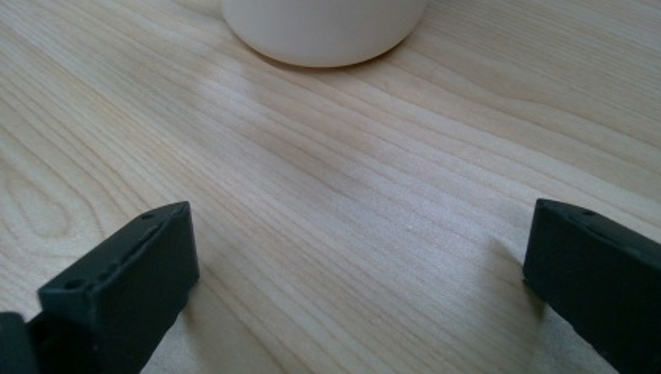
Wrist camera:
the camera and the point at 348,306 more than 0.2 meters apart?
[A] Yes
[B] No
[B]
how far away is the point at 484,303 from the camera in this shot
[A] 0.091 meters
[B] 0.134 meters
[A]
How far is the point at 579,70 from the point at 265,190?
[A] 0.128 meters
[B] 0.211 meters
[A]
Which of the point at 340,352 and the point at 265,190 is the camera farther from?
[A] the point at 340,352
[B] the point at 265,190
[B]
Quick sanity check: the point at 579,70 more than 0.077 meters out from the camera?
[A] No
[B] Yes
[B]
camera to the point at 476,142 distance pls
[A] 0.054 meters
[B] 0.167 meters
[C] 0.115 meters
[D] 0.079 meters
[C]
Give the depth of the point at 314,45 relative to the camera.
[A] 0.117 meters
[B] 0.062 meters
[A]
